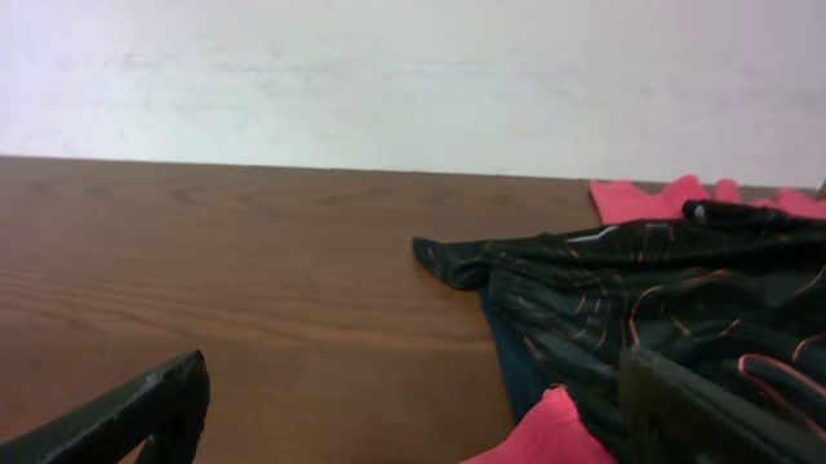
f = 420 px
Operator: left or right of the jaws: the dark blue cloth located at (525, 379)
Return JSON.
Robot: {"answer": "right"}
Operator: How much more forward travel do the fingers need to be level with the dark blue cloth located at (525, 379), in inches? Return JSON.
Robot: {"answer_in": 5.9}
